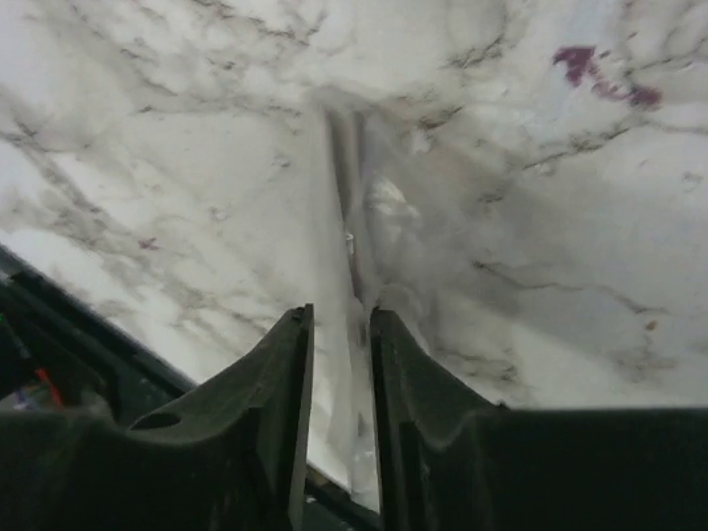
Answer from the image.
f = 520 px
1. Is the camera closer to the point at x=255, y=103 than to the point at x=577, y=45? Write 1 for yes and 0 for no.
0
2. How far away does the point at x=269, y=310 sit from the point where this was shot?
21.9 centimeters.
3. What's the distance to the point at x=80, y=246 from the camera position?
28.2 centimeters.
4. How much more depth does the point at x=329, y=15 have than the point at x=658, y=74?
3.5 centimeters.
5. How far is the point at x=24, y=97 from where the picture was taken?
24.7 centimeters.
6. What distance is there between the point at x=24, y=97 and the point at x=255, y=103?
14.6 centimeters.
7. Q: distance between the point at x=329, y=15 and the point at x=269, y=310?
12.0 centimeters.
